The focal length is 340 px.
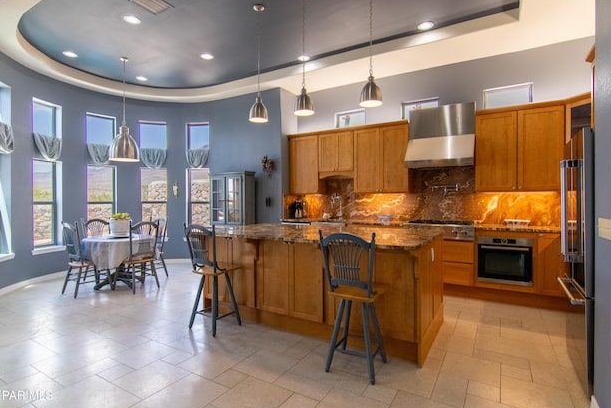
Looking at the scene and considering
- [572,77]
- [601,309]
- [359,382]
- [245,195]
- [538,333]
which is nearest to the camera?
[601,309]

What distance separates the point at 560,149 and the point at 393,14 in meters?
2.68

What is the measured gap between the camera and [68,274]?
4748 mm

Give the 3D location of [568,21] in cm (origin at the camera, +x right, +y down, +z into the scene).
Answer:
(306, -212, 392)

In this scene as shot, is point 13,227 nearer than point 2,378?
No

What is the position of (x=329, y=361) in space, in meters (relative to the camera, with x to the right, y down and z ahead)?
(0.19, 1.22, 2.61)

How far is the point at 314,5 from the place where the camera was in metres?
3.77

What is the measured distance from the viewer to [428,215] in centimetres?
541

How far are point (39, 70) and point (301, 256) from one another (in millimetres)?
5417

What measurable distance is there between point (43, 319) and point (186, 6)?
3.87 meters

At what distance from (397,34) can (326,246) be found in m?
3.44

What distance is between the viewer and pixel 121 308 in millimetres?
4165

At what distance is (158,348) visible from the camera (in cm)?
302

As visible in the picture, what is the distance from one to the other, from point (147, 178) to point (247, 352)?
525cm

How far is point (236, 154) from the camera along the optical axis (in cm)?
672

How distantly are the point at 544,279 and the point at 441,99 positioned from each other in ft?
9.58

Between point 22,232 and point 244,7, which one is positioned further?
point 22,232

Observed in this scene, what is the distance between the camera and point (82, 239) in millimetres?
5018

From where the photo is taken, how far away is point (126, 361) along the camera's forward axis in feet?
9.14

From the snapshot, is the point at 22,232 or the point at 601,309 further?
the point at 22,232

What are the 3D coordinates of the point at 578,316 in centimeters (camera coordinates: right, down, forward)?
(314, 129, 390)

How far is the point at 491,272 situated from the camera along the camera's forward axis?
442cm

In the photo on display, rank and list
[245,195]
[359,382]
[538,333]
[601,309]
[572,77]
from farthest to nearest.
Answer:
[245,195] → [572,77] → [538,333] → [359,382] → [601,309]
